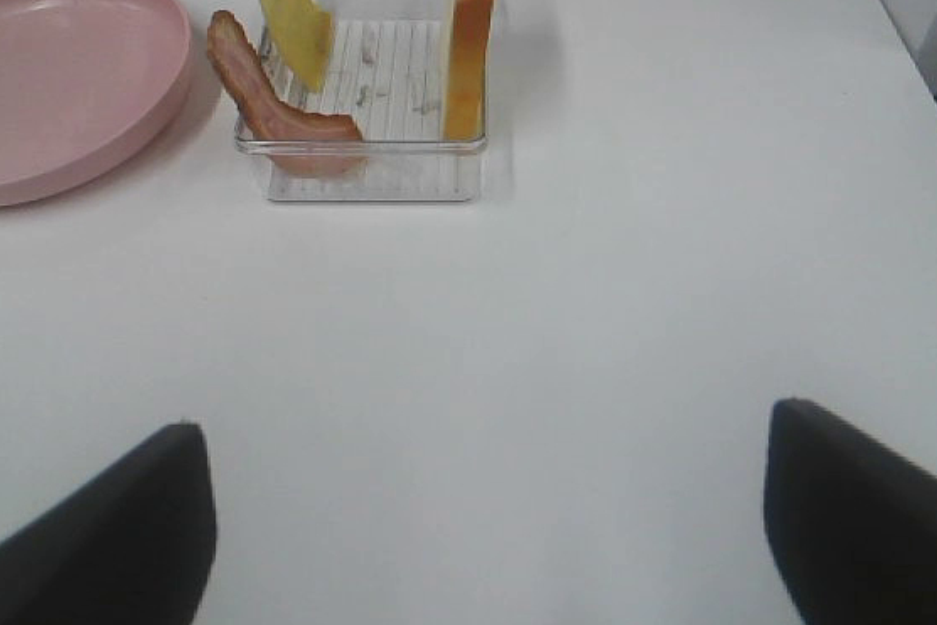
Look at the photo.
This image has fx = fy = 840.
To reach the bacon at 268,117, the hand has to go left.
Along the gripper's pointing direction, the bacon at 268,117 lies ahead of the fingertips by 34.9 centimetres.
